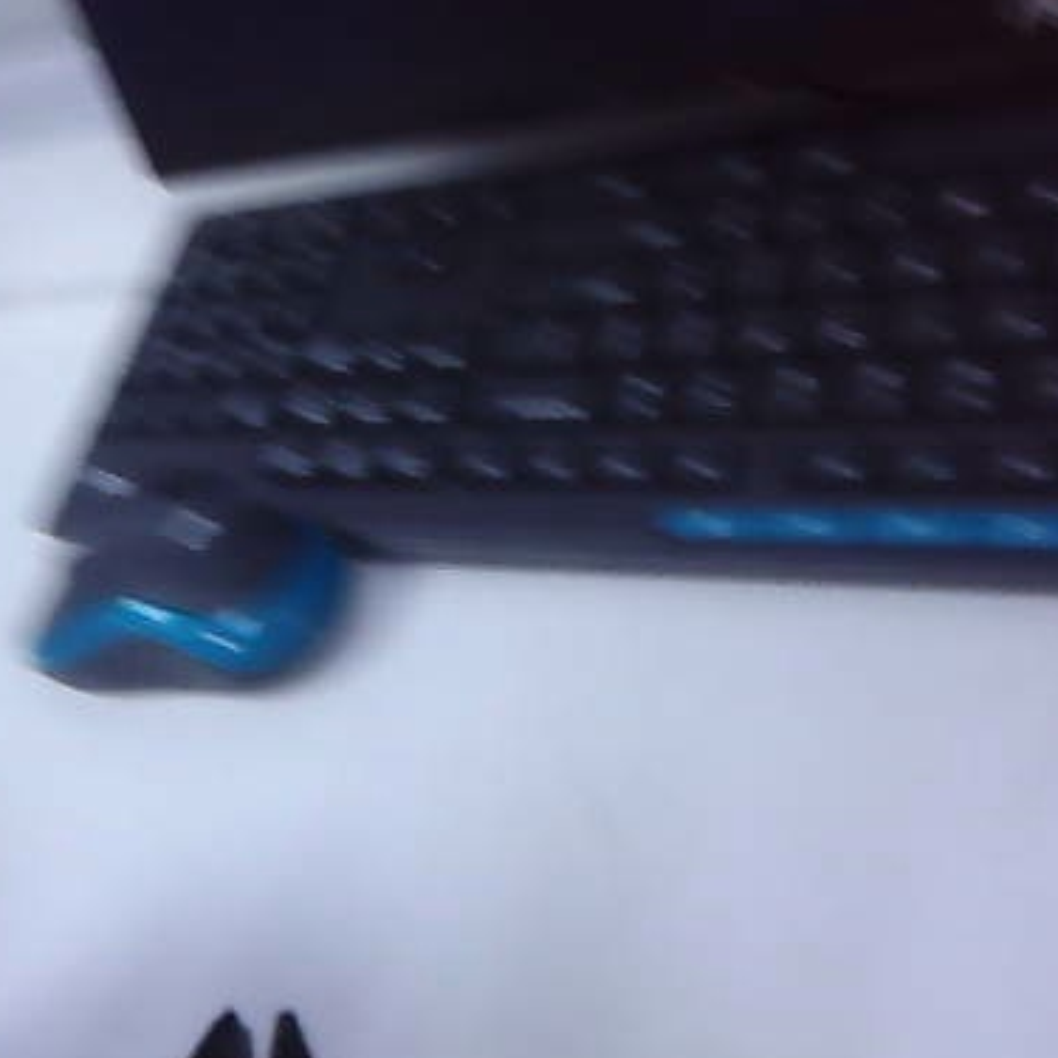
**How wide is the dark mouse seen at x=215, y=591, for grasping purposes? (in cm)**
I'd estimate 5.2 cm.

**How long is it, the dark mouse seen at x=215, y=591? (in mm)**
Probably 79 mm.

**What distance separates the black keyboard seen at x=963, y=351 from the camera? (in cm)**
Maybe 29.4 cm.

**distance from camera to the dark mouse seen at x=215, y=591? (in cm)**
That's 32.4 cm.

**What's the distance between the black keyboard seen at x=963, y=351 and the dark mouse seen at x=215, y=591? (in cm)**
Somewhere around 18.6 cm.

